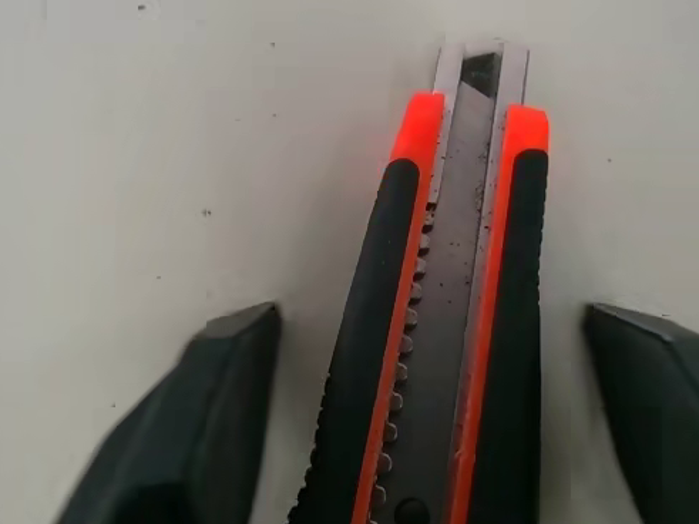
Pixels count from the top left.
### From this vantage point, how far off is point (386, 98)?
0.110 metres

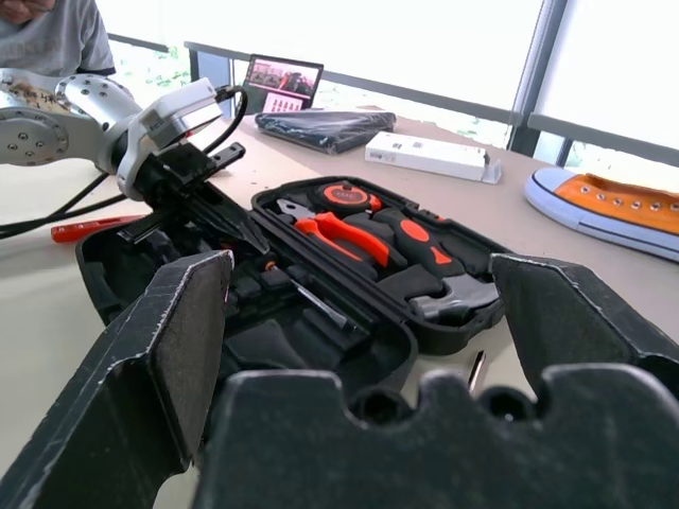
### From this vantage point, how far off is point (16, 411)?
0.216 metres

